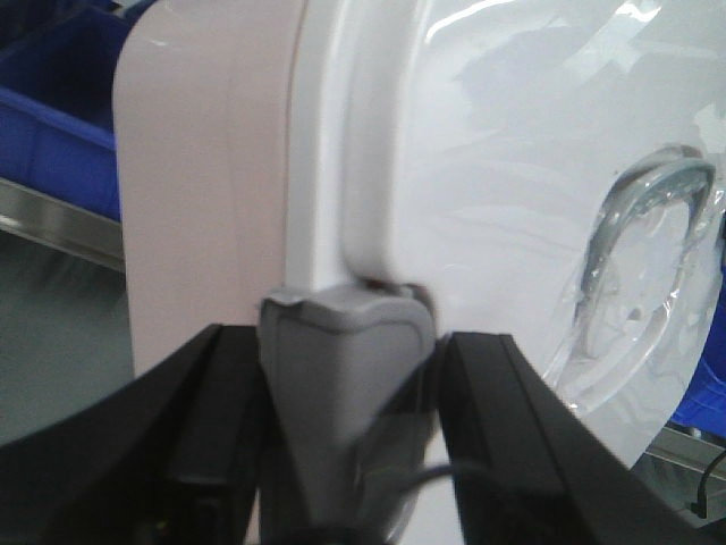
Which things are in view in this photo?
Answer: A glossy white object, a grey piece, dark gripper fingers, blue objects, a grey floor
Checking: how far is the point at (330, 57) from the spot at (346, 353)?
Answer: 50 mm
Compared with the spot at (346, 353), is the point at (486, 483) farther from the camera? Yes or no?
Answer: no
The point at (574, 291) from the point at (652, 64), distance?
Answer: 70 mm
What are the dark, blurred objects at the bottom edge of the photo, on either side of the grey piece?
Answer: The gripper's fingers
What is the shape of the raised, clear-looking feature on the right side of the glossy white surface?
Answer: It is an elongated oval ring.
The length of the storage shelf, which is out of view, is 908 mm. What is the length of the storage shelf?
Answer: The length of the storage shelf is 908 mm.
